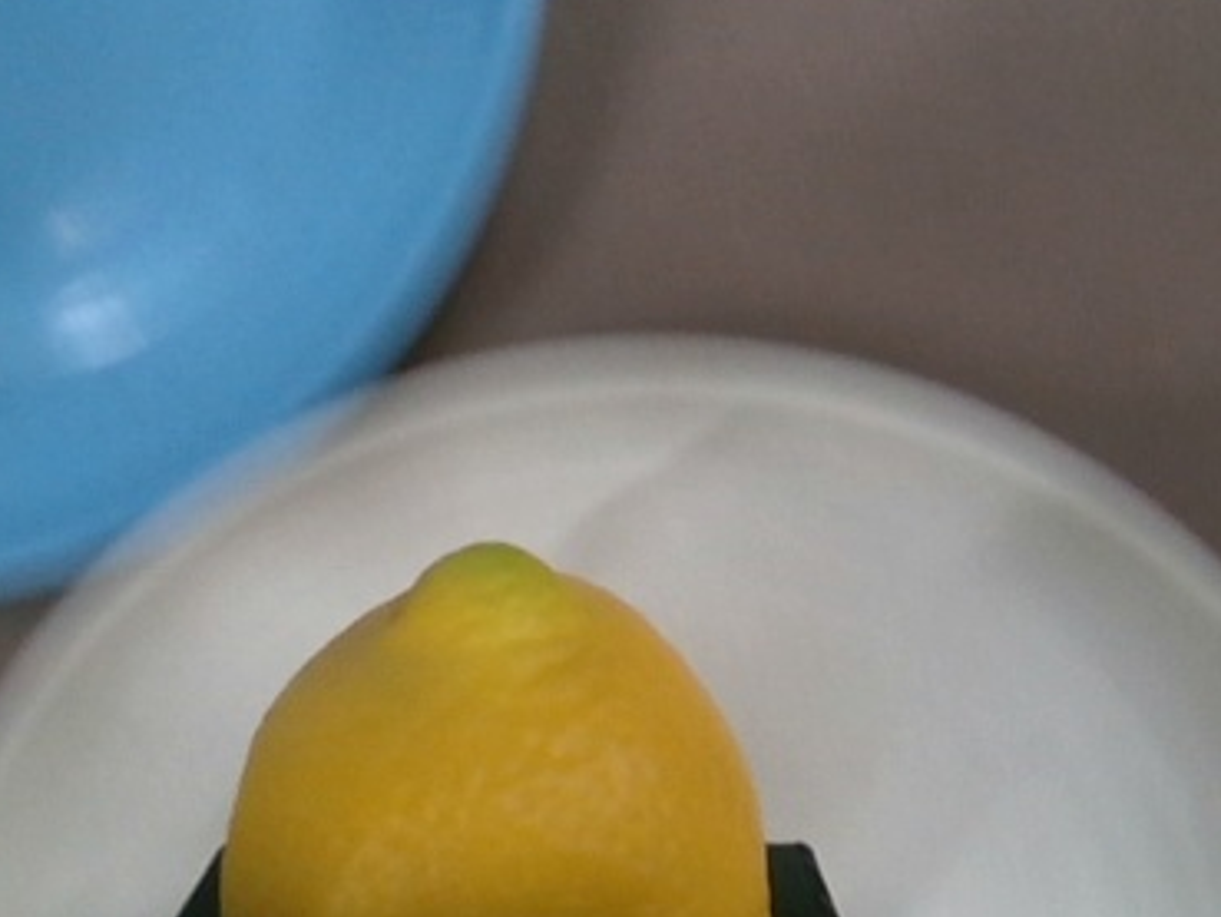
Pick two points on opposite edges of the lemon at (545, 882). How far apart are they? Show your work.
Actual size ~ 5.3 cm
Opposite edges: (222, 889), (762, 878)
Size in the image = sqrt((762 - 222)**2 + (889 - 878)**2) = 540 px
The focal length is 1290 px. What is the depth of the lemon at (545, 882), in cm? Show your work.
Depth = focal length * actual size / size in the image = 1290 * 5.3 / 540 = 12.7 cm
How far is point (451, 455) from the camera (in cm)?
19.2
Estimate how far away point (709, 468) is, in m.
0.195
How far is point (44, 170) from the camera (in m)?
0.198
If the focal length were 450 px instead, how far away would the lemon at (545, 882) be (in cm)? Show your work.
Depth = focal length * actual size / size in the image = 450 * 5.3 / 540 = 4.4 cm
